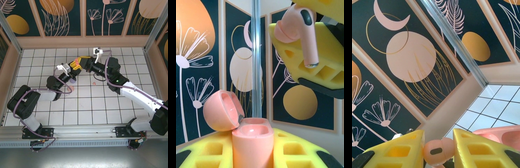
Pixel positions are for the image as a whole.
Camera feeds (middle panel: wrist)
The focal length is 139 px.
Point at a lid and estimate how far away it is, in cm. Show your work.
Position in the image: (222, 110)
Edges: (213, 93), (231, 129)
Size in the image = √((231 - 213)² + (129 - 93)²) = 40 px
Physical size ≈ 2.3 cm
Depth = focal length · physical size / size in the image = 139 · 2.3 / 40 = 8.0 cm
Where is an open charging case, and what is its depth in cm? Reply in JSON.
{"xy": [252, 140], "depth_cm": 6.5}
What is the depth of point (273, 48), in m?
0.788
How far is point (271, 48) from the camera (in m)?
0.794
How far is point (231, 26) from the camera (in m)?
0.695
